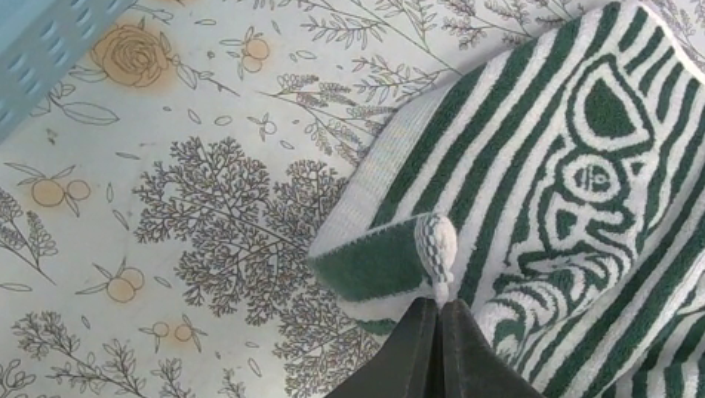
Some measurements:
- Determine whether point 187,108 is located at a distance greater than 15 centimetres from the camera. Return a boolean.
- true
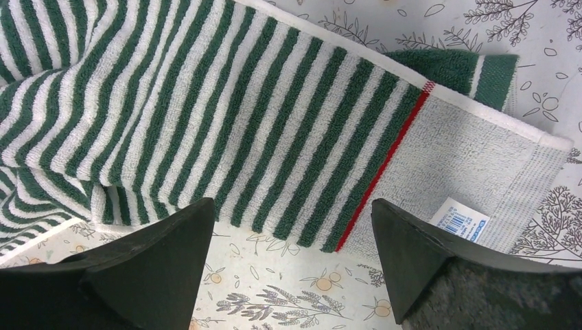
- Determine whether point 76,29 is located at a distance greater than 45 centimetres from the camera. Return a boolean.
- false
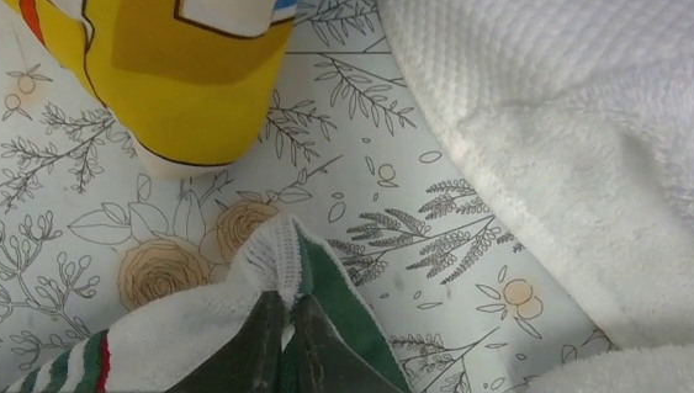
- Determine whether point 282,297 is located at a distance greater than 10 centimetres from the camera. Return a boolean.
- true
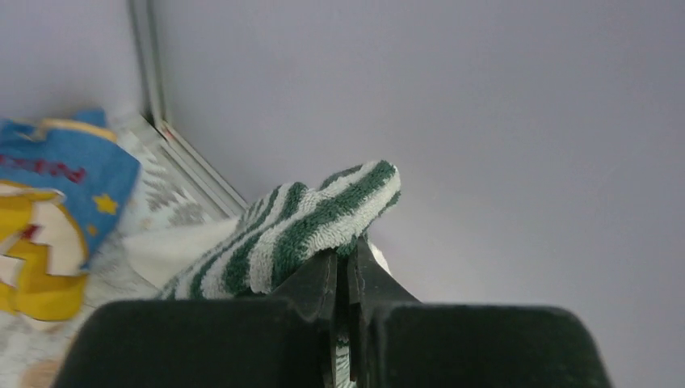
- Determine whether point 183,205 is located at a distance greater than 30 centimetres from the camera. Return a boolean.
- true
